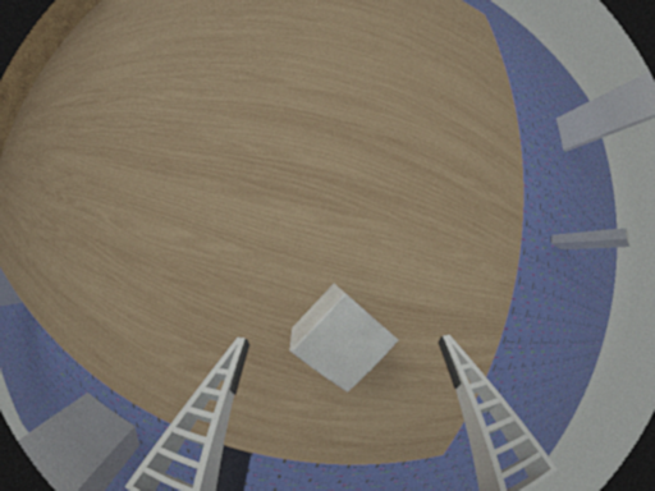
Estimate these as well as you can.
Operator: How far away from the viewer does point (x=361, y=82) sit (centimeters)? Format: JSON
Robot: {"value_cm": 20.8}
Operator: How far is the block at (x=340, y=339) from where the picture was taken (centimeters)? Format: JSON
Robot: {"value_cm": 14.3}
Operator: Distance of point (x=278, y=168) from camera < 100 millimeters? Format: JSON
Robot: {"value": false}
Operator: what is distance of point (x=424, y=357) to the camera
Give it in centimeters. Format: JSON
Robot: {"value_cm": 20.4}
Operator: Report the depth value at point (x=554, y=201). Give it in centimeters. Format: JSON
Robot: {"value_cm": 109.1}
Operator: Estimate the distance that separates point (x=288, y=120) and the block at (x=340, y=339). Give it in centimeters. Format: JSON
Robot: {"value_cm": 19.8}
